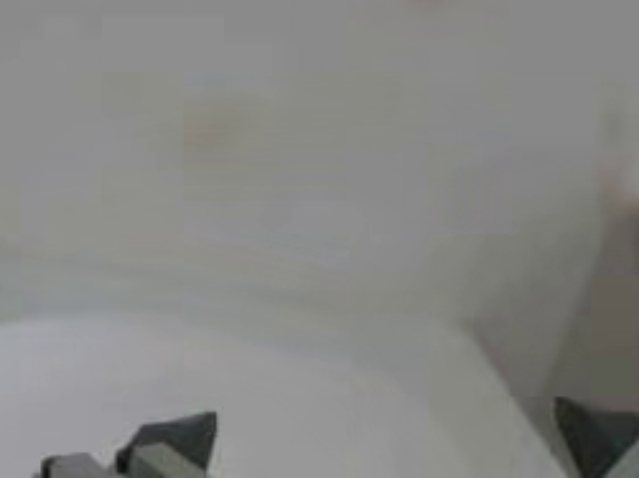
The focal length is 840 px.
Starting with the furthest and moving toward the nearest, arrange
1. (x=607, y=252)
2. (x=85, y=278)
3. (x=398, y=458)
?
(x=607, y=252) → (x=85, y=278) → (x=398, y=458)

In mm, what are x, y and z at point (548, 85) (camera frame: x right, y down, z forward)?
(213, -143, 769)

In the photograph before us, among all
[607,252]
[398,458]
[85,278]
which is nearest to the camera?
[398,458]

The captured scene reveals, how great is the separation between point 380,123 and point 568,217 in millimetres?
204

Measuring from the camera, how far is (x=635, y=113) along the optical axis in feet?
2.56

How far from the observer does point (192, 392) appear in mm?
537

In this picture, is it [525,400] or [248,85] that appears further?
[525,400]

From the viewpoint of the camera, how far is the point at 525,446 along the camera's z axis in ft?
1.84

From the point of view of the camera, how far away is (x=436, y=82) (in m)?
0.76

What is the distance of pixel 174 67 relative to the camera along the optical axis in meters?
0.73

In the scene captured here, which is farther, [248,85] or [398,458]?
[248,85]

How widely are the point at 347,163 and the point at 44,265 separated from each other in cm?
28.1

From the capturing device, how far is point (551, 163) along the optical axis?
30.81 inches

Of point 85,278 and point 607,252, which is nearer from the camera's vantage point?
point 85,278

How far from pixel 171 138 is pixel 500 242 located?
31.9 cm

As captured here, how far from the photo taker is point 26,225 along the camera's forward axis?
748 millimetres

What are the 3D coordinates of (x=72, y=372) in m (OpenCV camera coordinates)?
(-0.152, 0.082, 0.524)

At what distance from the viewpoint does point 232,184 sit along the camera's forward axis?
75.7cm

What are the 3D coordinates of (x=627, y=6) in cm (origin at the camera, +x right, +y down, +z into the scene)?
(28.6, -21.6, 76.2)

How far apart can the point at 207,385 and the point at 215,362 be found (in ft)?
0.09

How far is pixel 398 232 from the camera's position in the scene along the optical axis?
780mm

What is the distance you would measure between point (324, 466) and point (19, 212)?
0.41 m

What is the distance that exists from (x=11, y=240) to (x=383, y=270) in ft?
1.10
